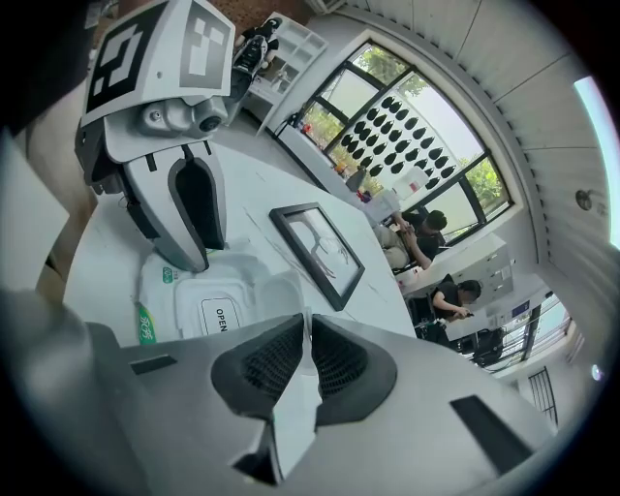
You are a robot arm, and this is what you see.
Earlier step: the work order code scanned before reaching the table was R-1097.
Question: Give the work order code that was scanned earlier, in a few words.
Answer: R-1097

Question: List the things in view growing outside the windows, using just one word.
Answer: Plants

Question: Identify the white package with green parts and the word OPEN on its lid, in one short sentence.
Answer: It is a pack of wet wipes.

Question: Give an estimate of the distance between the surface at (x=352, y=156) and the surface at (x=341, y=126). Roughly is fine.
Answer: 0.6 m.

Question: Estimate the distance between the camera and the surface at (x=404, y=202). Roughly is fine.
Answer: 2.1 m.

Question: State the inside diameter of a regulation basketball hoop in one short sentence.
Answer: A regulation basketball hoop is 18 inches (about 46 cm) across.

Question: Please tell me the depth of the surface at (x=363, y=182) as seen from the camera. Roughly is fine.
Answer: 2.3 m.

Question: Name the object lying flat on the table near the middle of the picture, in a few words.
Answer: black rectangular picture frame

Question: Which is at less depth: the soft white wet wipes pack at (x=208, y=294) or the surface at (x=341, y=126)?
Answer: The soft white wet wipes pack at (x=208, y=294).

